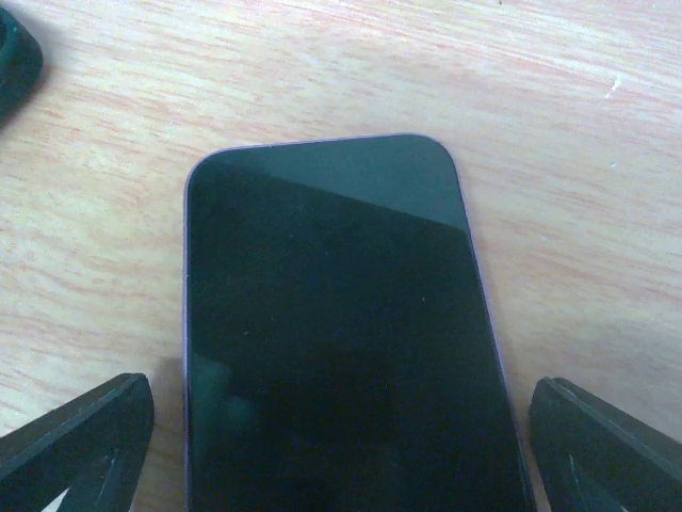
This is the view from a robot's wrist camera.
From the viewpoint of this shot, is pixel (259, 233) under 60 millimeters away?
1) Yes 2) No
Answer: 2
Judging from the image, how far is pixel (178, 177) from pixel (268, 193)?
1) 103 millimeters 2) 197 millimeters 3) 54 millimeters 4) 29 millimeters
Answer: 4
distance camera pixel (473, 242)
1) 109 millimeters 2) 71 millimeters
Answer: 1
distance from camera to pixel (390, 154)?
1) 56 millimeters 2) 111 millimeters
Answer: 2
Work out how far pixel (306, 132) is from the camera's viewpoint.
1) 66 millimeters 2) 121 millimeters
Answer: 2
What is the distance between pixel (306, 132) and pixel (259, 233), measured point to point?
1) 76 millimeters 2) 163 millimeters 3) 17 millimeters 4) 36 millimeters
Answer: 4
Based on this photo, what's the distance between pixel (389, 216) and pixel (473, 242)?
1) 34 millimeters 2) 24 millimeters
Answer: 2
